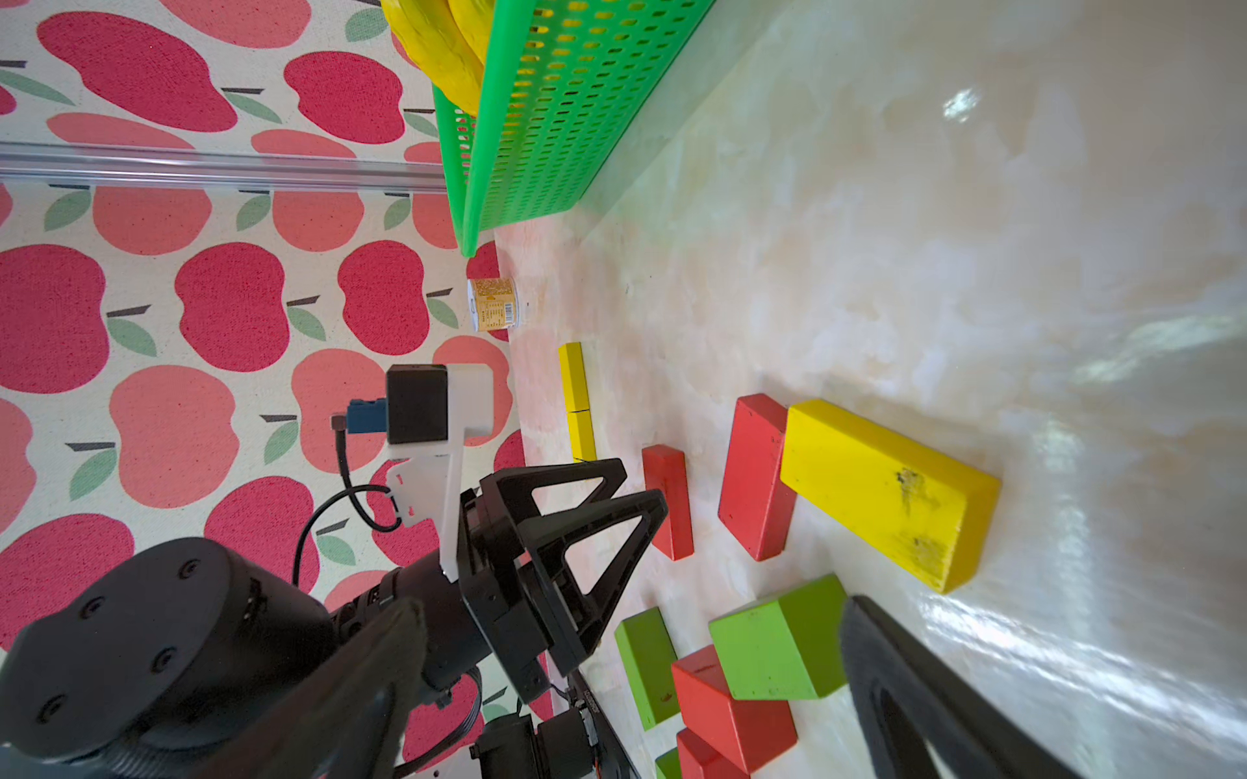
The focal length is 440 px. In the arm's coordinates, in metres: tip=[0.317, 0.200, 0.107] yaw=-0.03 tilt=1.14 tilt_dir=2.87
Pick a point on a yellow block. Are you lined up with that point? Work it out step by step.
Yellow block: at (887, 492)
Spot straight below the gripper: (887, 528)
Gap right in the image ~ -0.001 m
Gap up in the image ~ 0.010 m
Image right, in the arm's axes = (cos(yaw), sin(yaw)) = (cos(-0.03), sin(-0.03)) = (1.000, -0.030)
Image up, in the arm's axes = (-sin(yaw), cos(yaw)) = (0.030, 1.000)
Move = gap right * image right + gap up * image up = -0.001 * (1.000, -0.030) + 0.010 * (0.030, 1.000) = (-0.001, 0.010) m
Target = tip + move = (0.317, 0.200) + (-0.001, 0.010) = (0.316, 0.210) m
Distance to move = sqrt((-0.001)**2 + 0.010**2) = 0.010 m
Lined up (within 0.02 m)? 0.010 < 0.02, so yes
